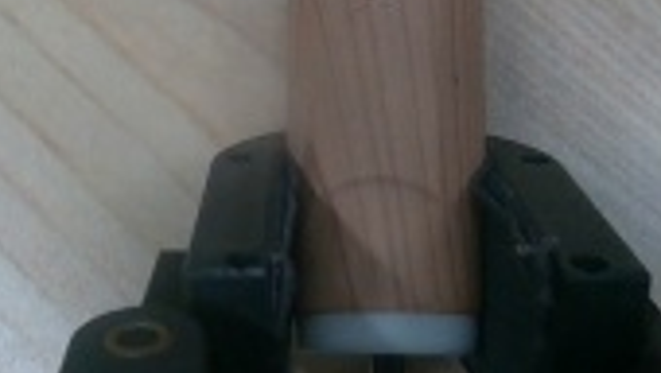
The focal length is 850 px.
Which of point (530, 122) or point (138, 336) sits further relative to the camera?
point (530, 122)

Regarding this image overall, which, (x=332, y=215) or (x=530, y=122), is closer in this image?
(x=332, y=215)

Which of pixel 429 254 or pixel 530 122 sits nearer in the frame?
pixel 429 254

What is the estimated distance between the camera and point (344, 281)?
3.40 inches

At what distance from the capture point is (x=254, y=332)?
0.074 m

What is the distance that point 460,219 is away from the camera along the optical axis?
88 millimetres

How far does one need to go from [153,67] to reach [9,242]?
30 millimetres

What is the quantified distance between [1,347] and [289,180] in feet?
0.159

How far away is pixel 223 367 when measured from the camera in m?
0.075

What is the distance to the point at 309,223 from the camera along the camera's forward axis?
8.8cm

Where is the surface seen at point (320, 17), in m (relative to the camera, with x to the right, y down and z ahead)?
(-0.001, -0.018, 0.089)

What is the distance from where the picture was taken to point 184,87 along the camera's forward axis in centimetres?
11.4

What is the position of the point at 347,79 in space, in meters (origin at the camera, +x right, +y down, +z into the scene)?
(0.002, -0.011, 0.087)

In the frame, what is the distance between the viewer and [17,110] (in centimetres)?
11.1

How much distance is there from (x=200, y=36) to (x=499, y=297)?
56 mm

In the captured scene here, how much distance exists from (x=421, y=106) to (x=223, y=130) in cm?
3.6

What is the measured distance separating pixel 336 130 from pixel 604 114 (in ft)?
0.159

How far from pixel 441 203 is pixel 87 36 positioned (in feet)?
0.184

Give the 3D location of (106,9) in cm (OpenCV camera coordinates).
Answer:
(-3.1, -2.4, 11.4)

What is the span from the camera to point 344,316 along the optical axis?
0.283 feet

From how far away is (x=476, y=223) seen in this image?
88 mm
